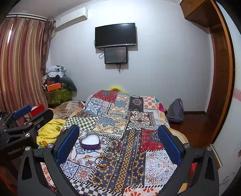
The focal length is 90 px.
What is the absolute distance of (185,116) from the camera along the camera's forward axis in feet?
5.020

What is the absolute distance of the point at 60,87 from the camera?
59.58 inches

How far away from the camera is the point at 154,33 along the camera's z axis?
1.224 metres

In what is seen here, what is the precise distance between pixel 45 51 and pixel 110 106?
216.2 centimetres

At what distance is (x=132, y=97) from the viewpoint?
3.297 ft

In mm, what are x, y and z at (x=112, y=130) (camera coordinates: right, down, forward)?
(-28, 163, 472)

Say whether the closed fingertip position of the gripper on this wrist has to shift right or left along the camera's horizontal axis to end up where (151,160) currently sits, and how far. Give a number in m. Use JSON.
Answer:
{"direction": "right", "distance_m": 0.118}

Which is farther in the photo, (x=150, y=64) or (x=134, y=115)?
(x=150, y=64)

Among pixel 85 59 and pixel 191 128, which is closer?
pixel 191 128

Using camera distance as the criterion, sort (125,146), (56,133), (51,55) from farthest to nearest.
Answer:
(51,55)
(56,133)
(125,146)

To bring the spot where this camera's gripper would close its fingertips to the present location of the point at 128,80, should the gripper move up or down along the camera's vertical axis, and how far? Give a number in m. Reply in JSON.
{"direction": "up", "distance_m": 0.369}

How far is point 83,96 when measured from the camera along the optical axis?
1.923 m

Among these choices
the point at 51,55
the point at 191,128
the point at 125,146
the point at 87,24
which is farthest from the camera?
the point at 51,55

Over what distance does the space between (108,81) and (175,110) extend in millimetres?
1329

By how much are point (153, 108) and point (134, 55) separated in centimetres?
104.5

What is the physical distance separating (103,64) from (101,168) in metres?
1.624

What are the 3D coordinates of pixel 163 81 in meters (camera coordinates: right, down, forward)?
(0.817, -0.322, 1.499)

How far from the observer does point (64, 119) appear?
0.901 m

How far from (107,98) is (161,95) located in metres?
1.128

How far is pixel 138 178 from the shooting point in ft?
0.708

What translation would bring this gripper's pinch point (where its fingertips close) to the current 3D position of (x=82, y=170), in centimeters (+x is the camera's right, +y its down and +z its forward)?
(-12.6, 22.0, 11.6)

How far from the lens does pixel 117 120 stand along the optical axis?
1.976ft

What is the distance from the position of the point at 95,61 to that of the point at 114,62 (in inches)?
15.51

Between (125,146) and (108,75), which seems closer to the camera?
(125,146)

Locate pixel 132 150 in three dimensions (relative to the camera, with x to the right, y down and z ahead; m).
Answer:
(0.066, 0.228, 0.374)

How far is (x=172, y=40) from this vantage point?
1.191 m

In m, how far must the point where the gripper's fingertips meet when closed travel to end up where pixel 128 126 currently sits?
0.413
